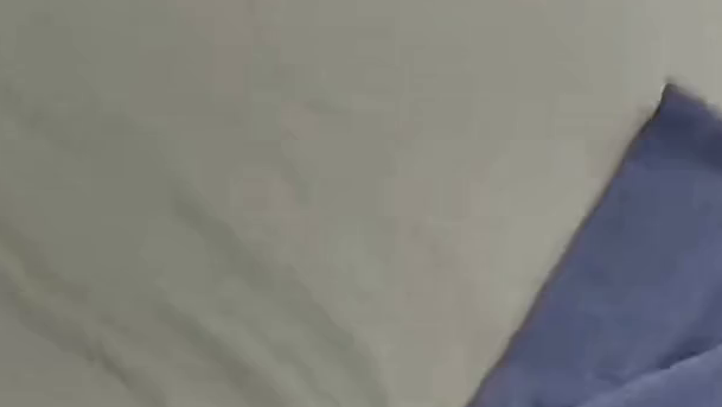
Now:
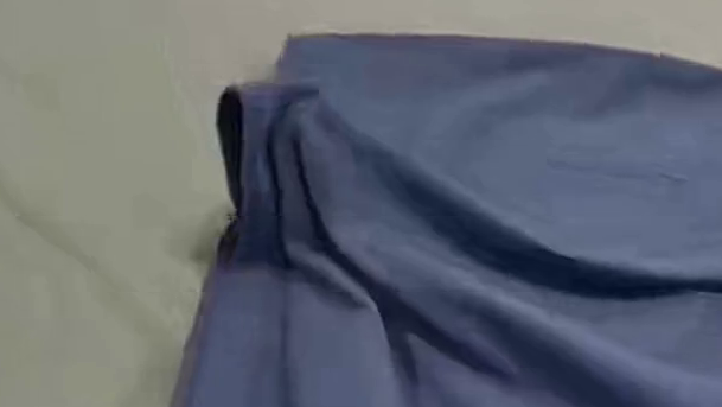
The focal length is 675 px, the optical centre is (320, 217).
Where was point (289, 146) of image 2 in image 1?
moved
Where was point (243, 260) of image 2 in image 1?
moved
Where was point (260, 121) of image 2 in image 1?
moved
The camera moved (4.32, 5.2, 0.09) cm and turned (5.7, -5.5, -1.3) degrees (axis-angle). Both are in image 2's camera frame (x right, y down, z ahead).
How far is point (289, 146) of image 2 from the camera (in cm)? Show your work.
Match in image 1: it moved, so can't triangulate
Depth by eye ≈ 25.5 cm
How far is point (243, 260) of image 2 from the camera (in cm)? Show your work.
Match in image 1: it moved, so can't triangulate
Depth by eye ≈ 24.7 cm
